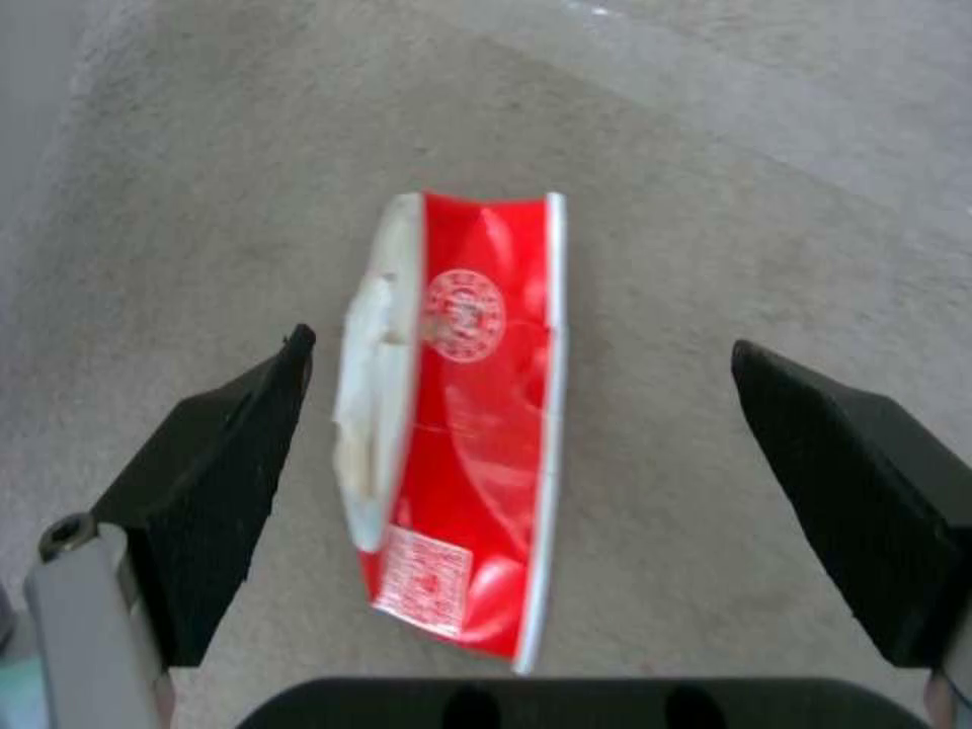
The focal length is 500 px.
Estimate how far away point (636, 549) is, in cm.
21.8
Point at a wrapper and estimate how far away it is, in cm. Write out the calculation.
Location: (467, 425)
Opposite edges: (334, 420), (561, 434)
Span in the image = √((561 - 334)² + (434 - 420)²) = 227 px
Physical span ≈ 9.8 cm
Depth = focal length × physical span / span in the image = 500 × 9.8 / 227 = 21.6 cm
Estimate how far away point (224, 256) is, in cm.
27.2
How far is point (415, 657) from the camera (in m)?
0.21
